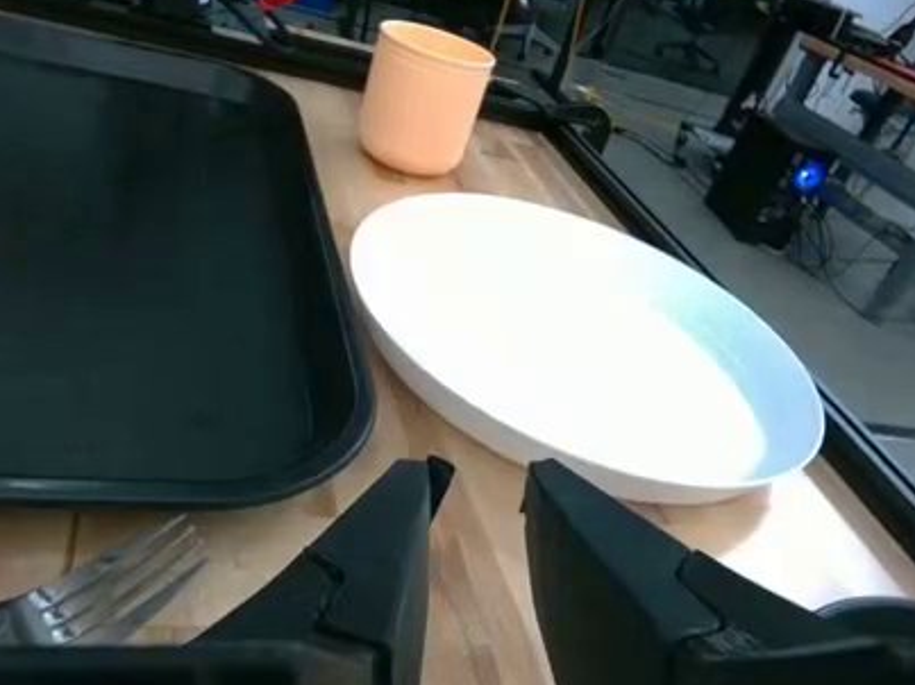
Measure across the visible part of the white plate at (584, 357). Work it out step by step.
Real span ≈ 24.6 cm
Edges: (351, 266), (819, 439)
Span in pixels = √((819 - 351)² + (439 - 266)²) = 499 px
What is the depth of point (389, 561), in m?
0.073
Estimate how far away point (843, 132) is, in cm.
342.3
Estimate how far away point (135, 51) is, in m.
0.540
